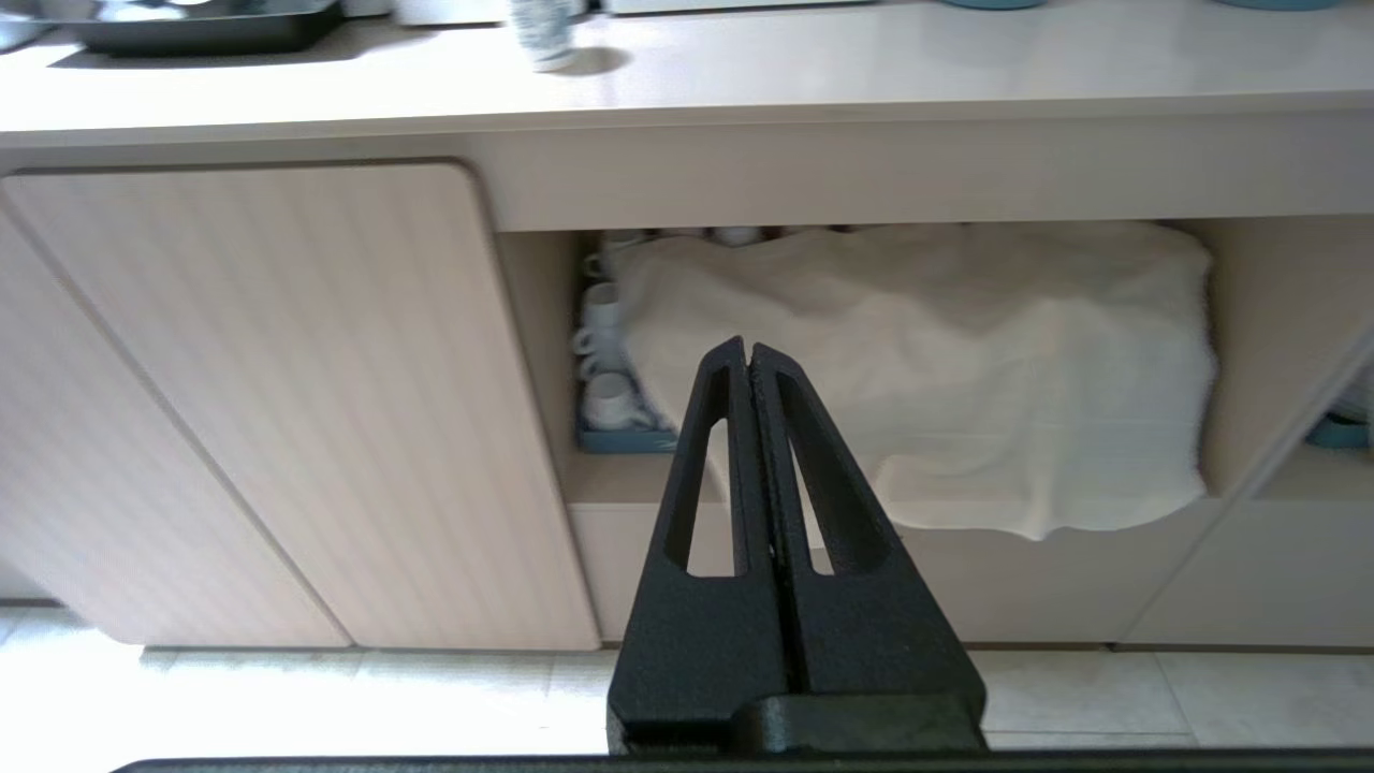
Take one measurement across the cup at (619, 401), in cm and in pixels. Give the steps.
Physical size ≈ 7.2 cm
Edge pixels: (619, 374), (619, 429)
Size in the image = 429 - 374 = 55 px
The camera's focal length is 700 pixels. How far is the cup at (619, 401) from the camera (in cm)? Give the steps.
Depth = focal length * physical size / size in the image = 700 * 7.2 / 55 = 91.6 cm
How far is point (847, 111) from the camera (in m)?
0.519
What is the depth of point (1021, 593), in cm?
98.9
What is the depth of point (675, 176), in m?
0.561
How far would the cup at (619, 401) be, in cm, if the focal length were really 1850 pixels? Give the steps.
Depth = focal length * physical size / size in the image = 1850 * 7.2 / 55 = 242.2 cm
